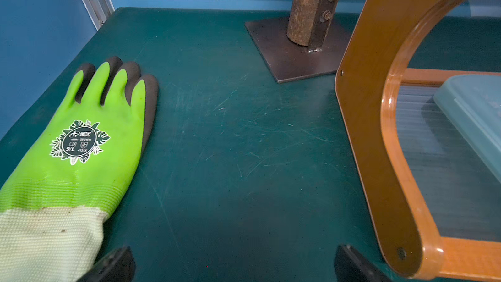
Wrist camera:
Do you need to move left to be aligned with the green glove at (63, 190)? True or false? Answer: true
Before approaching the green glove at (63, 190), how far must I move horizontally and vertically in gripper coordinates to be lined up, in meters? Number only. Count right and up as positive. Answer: -0.135, -0.030
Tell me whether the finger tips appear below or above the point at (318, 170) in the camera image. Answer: below
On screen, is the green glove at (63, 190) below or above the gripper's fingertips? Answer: above
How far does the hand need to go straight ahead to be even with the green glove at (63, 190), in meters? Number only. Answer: 0.064
